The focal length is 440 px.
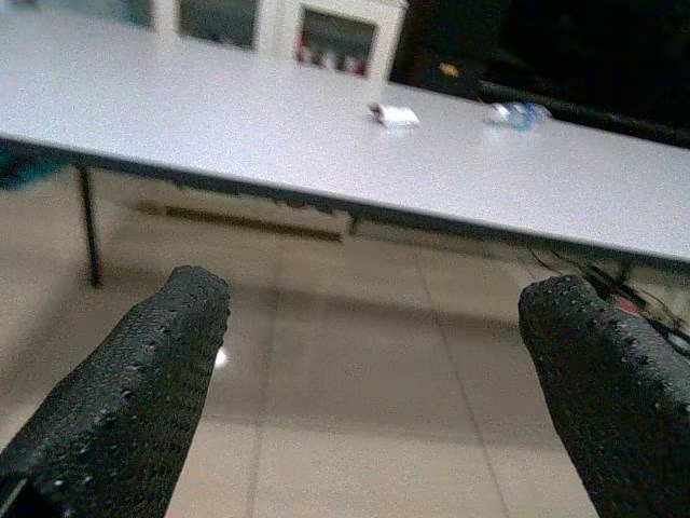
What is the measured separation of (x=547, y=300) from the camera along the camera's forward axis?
0.093 m

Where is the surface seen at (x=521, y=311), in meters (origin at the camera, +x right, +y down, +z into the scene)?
(0.044, 0.015, 0.106)

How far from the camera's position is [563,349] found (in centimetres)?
8.5

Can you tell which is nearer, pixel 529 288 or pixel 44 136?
pixel 529 288

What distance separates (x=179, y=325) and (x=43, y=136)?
1.478 feet

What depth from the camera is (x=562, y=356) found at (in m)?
0.085

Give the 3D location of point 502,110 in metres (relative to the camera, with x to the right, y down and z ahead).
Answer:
(0.328, -0.283, 0.886)

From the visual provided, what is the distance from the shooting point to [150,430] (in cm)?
6.4

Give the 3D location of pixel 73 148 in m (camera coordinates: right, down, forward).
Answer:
(-0.257, -0.098, 0.422)

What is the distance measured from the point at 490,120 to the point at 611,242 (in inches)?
19.35

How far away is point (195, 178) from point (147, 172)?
0.156ft

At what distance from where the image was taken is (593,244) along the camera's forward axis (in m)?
0.503

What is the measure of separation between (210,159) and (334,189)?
134 mm

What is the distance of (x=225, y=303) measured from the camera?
0.099 meters

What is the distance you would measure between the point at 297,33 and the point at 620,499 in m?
1.444

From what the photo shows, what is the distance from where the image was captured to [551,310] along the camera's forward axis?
90mm

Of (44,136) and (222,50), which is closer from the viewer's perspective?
(44,136)

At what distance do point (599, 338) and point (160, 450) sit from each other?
0.075 m

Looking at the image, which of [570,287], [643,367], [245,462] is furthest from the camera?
[245,462]

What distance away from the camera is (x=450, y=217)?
476mm

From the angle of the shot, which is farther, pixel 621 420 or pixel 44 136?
pixel 44 136

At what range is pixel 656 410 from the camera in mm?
63

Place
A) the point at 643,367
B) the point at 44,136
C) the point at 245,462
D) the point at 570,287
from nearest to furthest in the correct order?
the point at 643,367
the point at 570,287
the point at 44,136
the point at 245,462
